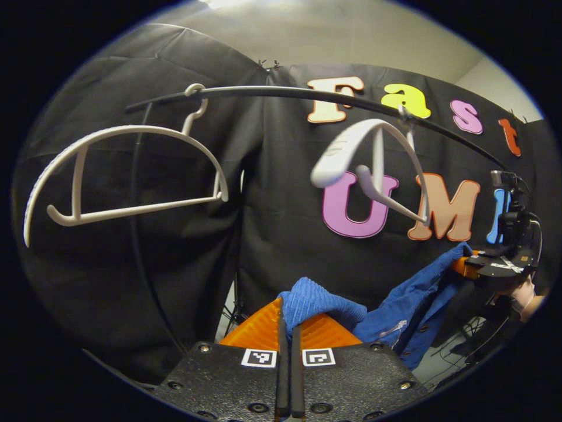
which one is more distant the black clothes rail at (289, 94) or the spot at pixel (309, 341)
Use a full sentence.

Of the black clothes rail at (289, 94) and the spot at pixel (309, 341), the more distant from the viewpoint is the black clothes rail at (289, 94).

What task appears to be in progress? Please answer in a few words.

Handling a garment, possibly to hang it

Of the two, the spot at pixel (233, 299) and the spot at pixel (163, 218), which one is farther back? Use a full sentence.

In terms of distance to the camera, between the spot at pixel (233, 299) and the spot at pixel (163, 218) the larger belongs to the spot at pixel (233, 299).

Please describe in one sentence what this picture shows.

A fisheye view shows a gripper holding blue fabric beneath two pale hangers on a dark rail, with another handheld device at the right and colourful letters on a black backdrop.

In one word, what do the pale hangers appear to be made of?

Plastic

